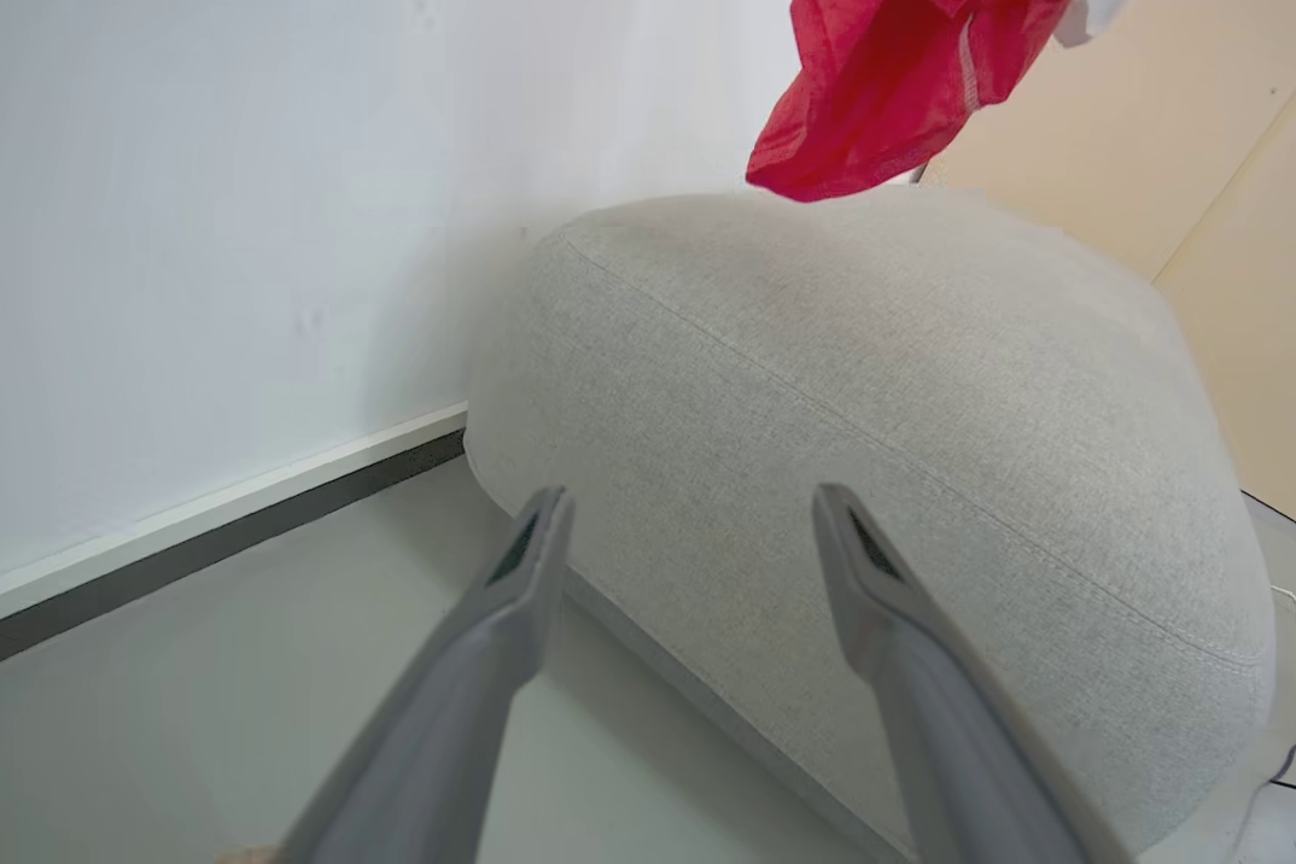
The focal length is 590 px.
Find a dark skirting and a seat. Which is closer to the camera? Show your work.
Dark skirting: pixel (147, 562), depth ≈ 43.1 cm
Seat: pixel (870, 356), depth ≈ 35.5 cm
Depths: 35.5 < 43.1
Closer to the camera: seat
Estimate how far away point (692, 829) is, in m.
0.440
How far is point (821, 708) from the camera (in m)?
0.366
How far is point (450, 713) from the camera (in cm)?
6.6
